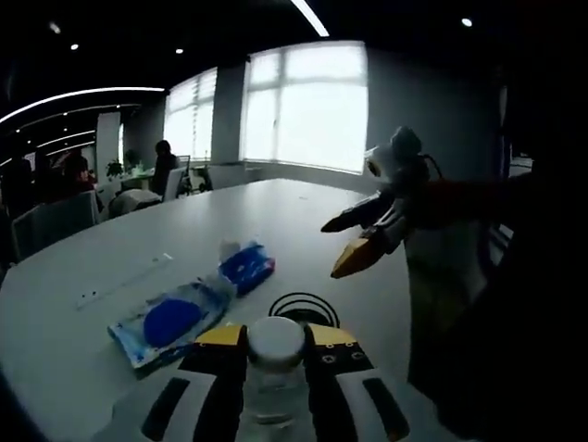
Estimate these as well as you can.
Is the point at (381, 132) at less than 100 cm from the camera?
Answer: nope
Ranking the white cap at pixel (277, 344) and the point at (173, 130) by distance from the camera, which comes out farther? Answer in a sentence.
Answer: For the white cap at pixel (277, 344) versus the point at (173, 130), the deeper object is the point at (173, 130).
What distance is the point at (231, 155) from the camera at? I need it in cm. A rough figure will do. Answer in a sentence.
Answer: In this image, the depth of the point at (231, 155) is roughly 292 cm.
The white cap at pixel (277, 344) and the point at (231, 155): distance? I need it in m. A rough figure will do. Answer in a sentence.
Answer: The distance from the white cap at pixel (277, 344) to the point at (231, 155) is 3.20 m.
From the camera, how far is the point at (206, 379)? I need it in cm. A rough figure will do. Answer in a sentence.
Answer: The range from the camera to the point at (206, 379) is 5 cm.
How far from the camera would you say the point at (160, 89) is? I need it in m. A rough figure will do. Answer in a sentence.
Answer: The z-distance from the camera to the point at (160, 89) is 3.11 m.
